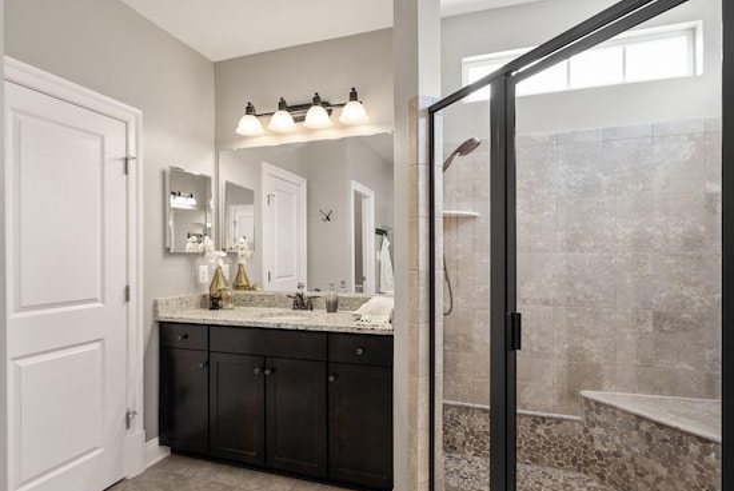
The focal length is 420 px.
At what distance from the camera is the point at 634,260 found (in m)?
1.66

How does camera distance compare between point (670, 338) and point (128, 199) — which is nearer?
point (670, 338)

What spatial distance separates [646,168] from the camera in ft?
5.56

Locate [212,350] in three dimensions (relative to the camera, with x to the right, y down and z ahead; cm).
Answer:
(-92, 62, 244)

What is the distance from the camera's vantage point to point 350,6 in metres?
2.43

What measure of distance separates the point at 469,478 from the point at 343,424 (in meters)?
0.71

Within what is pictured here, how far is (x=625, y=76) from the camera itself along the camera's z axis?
219 cm

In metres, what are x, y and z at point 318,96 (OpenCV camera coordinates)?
(-0.33, -0.99, 2.79)

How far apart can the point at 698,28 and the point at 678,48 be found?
1.48ft

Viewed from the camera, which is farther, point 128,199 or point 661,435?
point 128,199

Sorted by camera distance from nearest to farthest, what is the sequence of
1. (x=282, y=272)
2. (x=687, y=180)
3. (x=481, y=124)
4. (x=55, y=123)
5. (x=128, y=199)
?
(x=687, y=180) < (x=481, y=124) < (x=55, y=123) < (x=128, y=199) < (x=282, y=272)

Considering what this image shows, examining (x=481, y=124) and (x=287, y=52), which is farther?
(x=287, y=52)

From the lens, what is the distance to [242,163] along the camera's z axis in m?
3.03

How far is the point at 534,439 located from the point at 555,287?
642 mm

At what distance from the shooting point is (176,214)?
2.70 m

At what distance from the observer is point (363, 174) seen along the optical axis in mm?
2703

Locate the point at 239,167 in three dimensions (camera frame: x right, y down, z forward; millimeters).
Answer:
(-937, -571, 3039)

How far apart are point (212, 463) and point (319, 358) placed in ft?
3.35

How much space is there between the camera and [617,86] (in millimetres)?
2206

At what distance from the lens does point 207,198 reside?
296 cm

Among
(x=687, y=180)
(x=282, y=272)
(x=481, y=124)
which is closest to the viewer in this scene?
(x=687, y=180)

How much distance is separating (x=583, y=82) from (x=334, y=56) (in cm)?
154

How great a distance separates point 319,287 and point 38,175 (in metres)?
1.63
